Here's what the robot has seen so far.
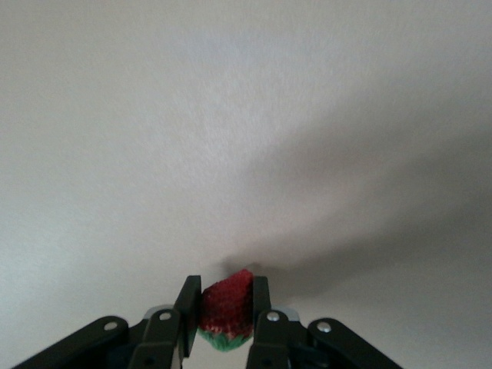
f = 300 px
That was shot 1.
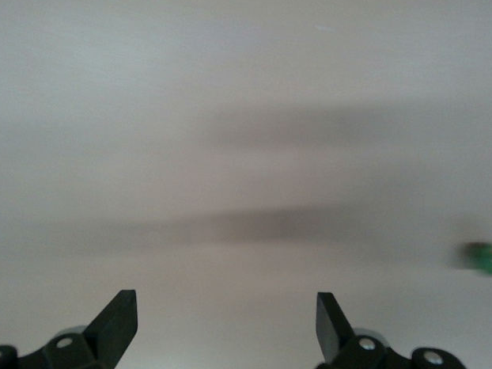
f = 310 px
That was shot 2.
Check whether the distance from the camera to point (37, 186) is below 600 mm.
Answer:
yes
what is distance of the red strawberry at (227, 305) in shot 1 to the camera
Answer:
Approximately 143 mm.
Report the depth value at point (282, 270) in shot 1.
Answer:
Maybe 169 mm.
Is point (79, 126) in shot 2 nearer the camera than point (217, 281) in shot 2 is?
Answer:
yes
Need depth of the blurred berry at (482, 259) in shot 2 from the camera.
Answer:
Somewhere near 291 mm.
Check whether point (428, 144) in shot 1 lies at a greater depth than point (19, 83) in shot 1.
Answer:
no
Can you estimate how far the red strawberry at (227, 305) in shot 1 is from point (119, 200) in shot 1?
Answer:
Looks like 95 mm.
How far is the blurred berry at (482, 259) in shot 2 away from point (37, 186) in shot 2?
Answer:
Straight line: 418 mm.
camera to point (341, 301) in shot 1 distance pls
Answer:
Looks like 165 mm.
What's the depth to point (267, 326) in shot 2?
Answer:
314 mm, roughly.
